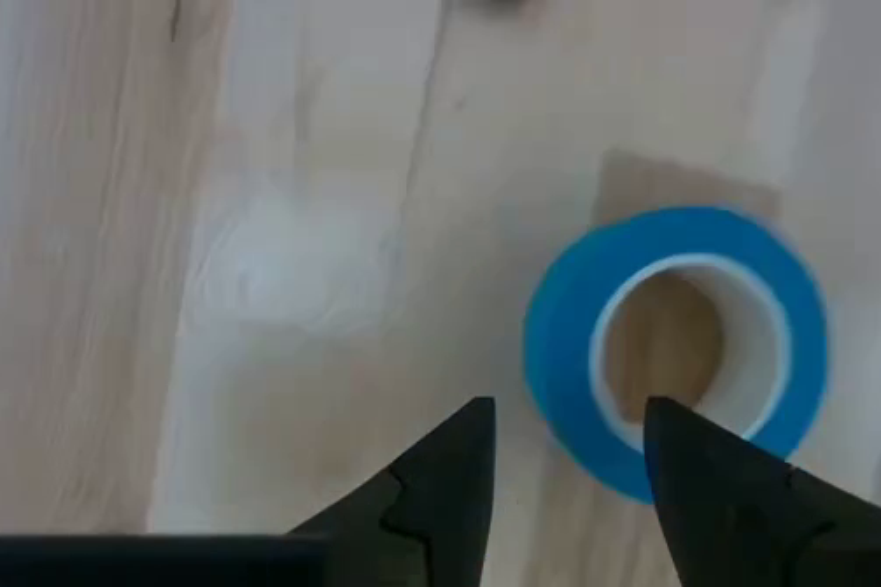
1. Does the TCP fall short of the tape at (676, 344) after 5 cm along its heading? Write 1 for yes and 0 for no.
0
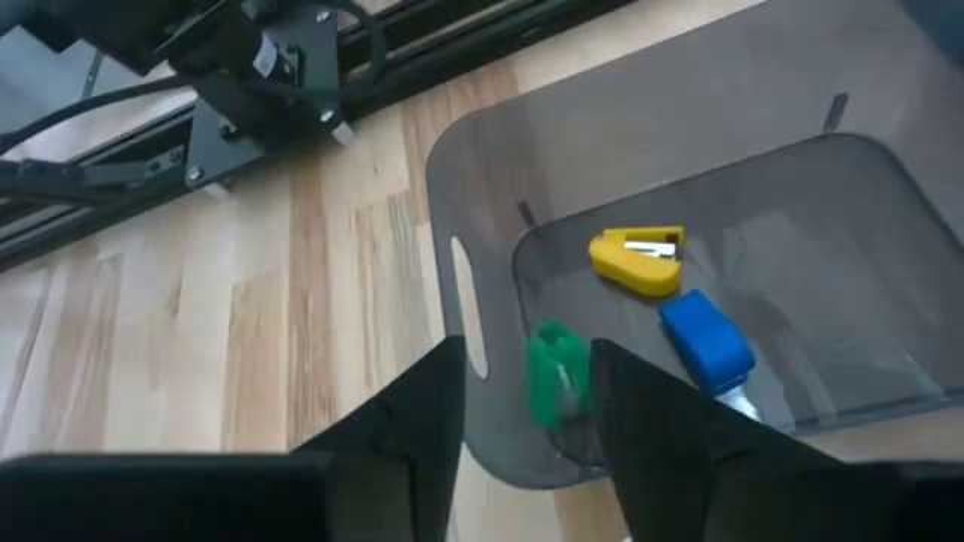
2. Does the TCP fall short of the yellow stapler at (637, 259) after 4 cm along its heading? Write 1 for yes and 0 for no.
1
